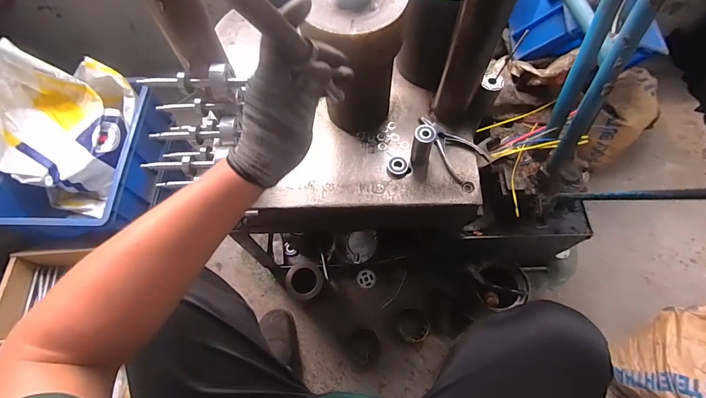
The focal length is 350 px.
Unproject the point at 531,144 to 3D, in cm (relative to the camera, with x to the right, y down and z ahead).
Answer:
(33.4, -10.2, 65.8)

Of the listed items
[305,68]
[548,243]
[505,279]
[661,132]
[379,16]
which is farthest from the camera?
[661,132]

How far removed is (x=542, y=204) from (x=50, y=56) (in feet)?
4.893

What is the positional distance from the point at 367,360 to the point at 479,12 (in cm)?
77.2

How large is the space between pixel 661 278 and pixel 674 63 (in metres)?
0.798

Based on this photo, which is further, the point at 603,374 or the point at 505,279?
the point at 505,279

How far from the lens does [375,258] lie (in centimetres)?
95.6

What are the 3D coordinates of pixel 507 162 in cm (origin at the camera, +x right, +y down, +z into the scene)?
(30.2, -7.1, 68.8)

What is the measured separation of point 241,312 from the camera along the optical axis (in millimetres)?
568

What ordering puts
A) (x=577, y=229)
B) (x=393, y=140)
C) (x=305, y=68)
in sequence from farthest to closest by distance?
(x=577, y=229)
(x=393, y=140)
(x=305, y=68)

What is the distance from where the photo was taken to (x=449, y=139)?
611 millimetres

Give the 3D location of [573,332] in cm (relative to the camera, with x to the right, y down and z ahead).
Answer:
(29.3, 17.7, 46.7)

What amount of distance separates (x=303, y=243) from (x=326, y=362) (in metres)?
0.306

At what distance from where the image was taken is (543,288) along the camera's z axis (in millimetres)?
942

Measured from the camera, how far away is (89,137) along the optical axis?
83.5 centimetres

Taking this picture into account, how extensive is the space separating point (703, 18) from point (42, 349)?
5.874 feet

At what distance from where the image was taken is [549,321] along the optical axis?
47.3 centimetres

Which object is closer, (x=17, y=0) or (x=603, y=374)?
(x=603, y=374)

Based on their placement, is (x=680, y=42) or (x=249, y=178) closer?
(x=249, y=178)

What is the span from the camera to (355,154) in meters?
0.613

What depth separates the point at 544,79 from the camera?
2.297ft

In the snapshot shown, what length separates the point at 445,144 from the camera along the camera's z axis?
608 mm

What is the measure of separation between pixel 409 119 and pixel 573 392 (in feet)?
1.542
